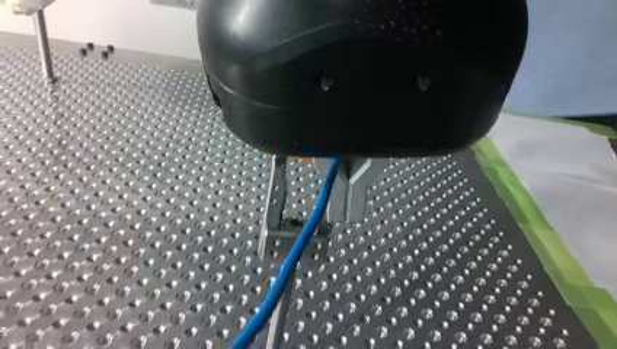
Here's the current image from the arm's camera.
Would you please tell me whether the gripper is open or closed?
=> It isn't clear from this view whether the gripper is open or closed.
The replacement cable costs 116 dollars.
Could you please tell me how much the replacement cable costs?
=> 116 dollars
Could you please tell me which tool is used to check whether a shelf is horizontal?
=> A spirit level
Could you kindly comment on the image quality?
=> Well lit but slightly soft
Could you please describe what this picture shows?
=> A rounded black housing and grey metal parts, with a blue cable running in front of them, are seen above a grey surface covered in a regular pattern of small shiny dots.
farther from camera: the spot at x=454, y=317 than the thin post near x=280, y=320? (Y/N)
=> Y.
